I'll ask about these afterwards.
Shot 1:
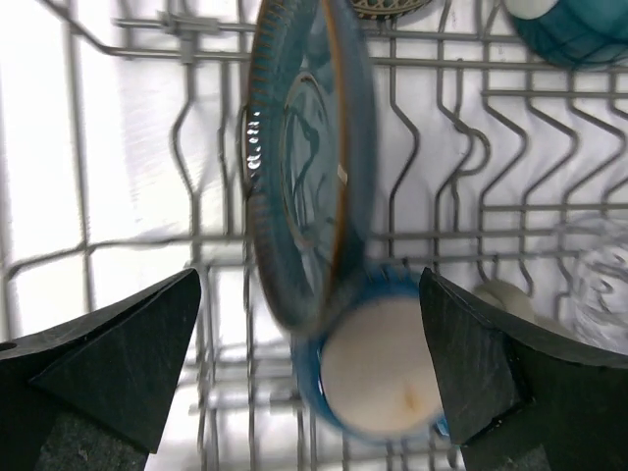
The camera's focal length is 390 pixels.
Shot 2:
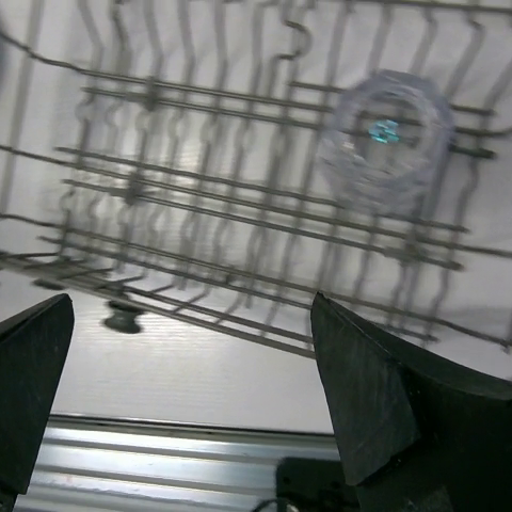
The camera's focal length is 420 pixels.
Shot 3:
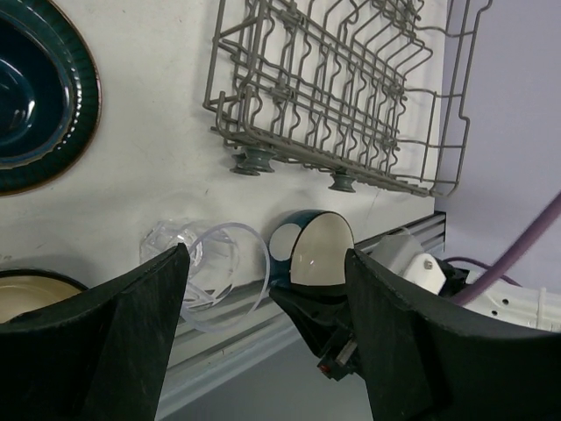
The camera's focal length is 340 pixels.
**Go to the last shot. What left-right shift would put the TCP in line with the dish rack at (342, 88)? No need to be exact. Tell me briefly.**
85 mm to the right, roughly.

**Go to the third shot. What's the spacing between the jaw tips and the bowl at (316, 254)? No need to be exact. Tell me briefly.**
Something like 278 mm.

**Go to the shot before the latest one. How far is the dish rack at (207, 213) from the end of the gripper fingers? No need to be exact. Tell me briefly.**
212 mm away.

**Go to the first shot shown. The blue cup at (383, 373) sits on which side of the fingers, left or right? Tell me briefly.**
The blue cup at (383, 373)? right.

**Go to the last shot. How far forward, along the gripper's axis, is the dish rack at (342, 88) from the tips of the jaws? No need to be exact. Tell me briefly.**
Approx. 337 mm.

